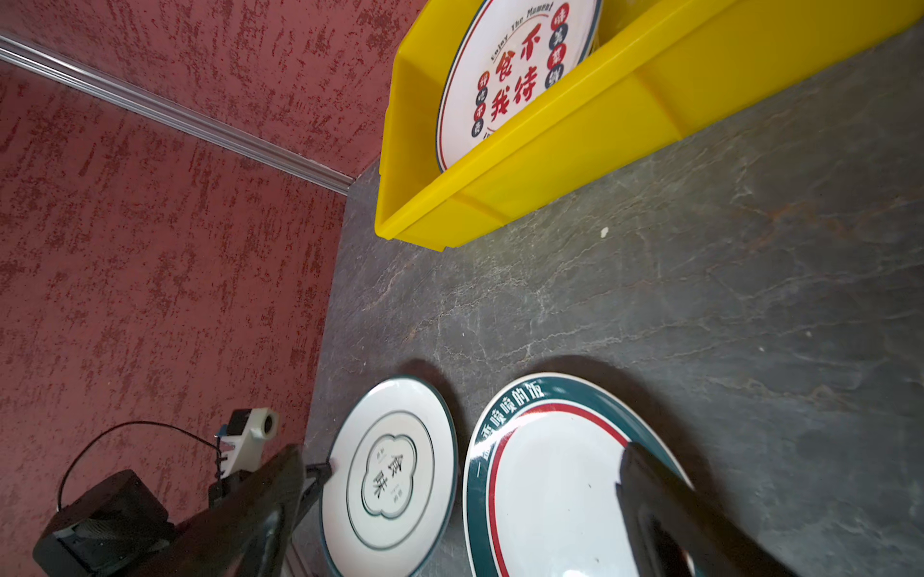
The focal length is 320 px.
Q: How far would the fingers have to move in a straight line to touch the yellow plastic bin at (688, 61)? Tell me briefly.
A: About 0.195 m from the yellow plastic bin.
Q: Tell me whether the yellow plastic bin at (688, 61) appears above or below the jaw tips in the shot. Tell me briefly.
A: In the shot, the yellow plastic bin at (688, 61) is above the jaw tips.
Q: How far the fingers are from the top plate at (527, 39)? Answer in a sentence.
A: It's 0.326 m.
